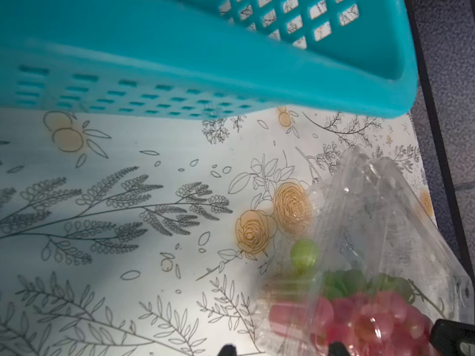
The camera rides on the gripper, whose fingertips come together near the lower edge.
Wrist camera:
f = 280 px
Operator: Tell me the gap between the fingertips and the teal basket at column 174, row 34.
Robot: 9.3 cm
